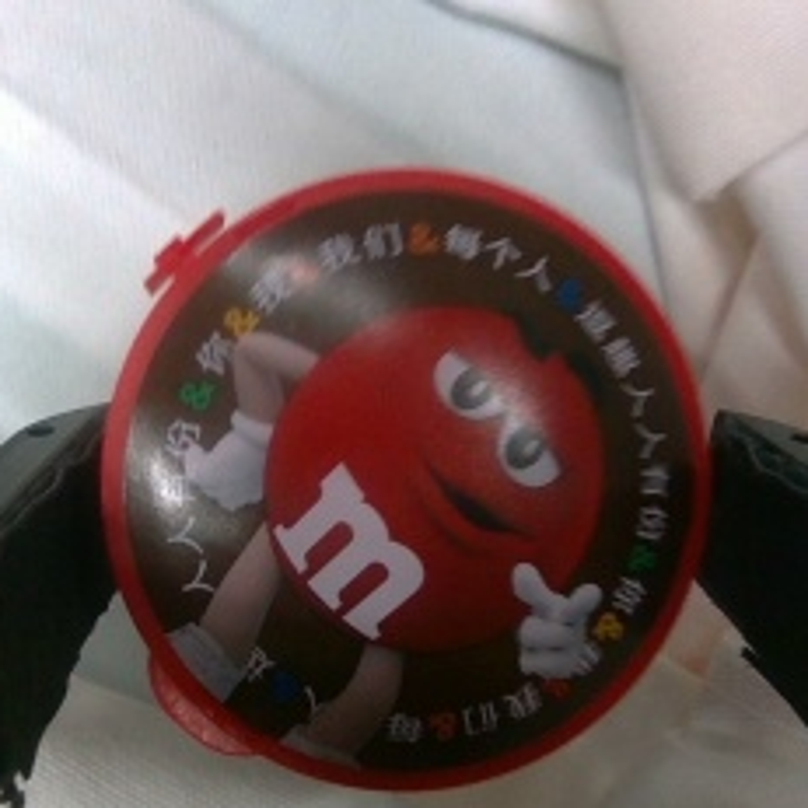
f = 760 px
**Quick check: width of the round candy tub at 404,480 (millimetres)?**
66 mm.

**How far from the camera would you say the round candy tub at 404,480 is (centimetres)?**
8.2 cm.

